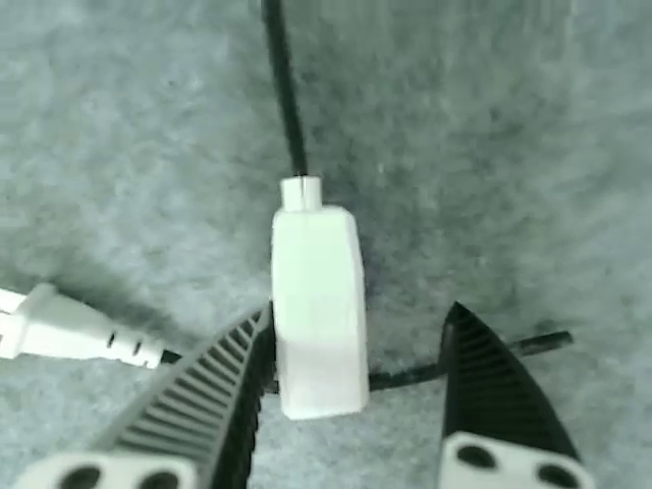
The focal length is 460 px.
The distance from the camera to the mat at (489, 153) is 0.126 m.
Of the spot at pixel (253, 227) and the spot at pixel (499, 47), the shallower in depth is the spot at pixel (499, 47).
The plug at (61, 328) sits 0.133 m from the camera.
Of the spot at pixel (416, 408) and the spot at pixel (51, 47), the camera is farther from the spot at pixel (416, 408).
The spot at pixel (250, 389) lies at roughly 0.100 m from the camera.
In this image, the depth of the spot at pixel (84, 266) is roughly 0.146 m.
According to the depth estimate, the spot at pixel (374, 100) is 0.121 m from the camera.
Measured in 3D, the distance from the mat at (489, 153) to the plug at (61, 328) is 0.130 m.
